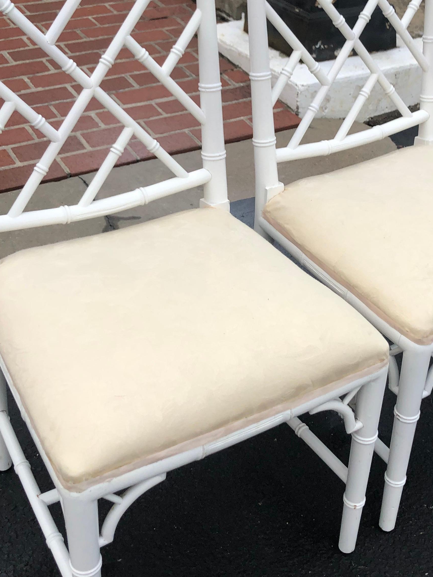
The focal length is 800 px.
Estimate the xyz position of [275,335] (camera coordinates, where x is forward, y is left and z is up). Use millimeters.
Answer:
(1265, -93, -74)

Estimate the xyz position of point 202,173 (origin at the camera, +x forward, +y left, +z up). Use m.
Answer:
(1.61, 0.03, 0.23)

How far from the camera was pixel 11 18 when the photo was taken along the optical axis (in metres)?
1.31

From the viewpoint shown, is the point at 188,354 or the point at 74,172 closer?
the point at 188,354

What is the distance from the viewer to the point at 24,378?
123 centimetres

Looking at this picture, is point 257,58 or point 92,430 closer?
point 92,430

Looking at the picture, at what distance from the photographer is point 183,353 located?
122 centimetres

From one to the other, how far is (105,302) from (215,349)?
0.21 metres

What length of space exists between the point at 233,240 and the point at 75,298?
0.33 meters

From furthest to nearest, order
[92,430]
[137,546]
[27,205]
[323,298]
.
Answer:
[27,205], [137,546], [323,298], [92,430]

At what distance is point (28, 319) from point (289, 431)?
774 mm

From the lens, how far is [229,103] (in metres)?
3.07

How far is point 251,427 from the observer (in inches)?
48.5

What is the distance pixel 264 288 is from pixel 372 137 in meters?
0.63

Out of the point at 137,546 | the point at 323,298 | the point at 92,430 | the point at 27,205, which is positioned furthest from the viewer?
the point at 27,205

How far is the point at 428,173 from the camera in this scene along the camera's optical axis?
1673mm

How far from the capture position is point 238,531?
1.64 m

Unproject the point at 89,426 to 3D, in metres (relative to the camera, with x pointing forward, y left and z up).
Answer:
(1.12, 0.17, -0.19)

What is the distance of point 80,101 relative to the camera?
143 cm

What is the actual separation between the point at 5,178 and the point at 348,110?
136 cm

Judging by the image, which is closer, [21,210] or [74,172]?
[21,210]

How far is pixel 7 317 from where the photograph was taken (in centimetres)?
132

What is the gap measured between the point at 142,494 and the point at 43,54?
2.34 m
